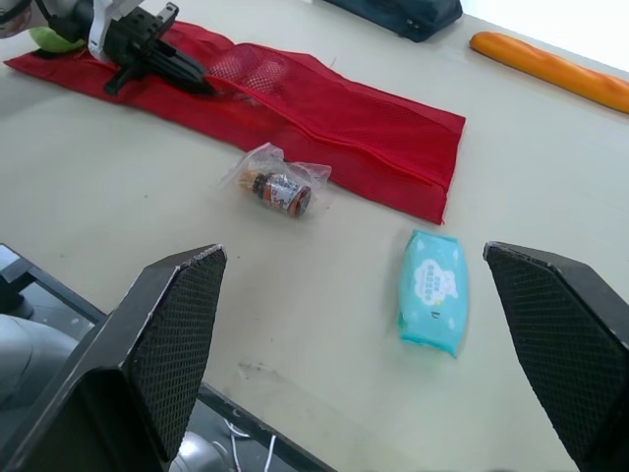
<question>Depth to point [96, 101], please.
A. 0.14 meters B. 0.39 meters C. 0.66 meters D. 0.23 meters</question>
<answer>B. 0.39 meters</answer>
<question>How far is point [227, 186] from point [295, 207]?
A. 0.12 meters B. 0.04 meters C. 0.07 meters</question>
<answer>C. 0.07 meters</answer>
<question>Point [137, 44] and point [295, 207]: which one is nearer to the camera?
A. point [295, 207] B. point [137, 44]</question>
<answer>A. point [295, 207]</answer>
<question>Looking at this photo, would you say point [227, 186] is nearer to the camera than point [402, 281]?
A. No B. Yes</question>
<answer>A. No</answer>
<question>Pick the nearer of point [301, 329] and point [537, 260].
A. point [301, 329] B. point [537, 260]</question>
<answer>B. point [537, 260]</answer>
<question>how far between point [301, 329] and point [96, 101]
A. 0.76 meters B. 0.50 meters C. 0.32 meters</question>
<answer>C. 0.32 meters</answer>
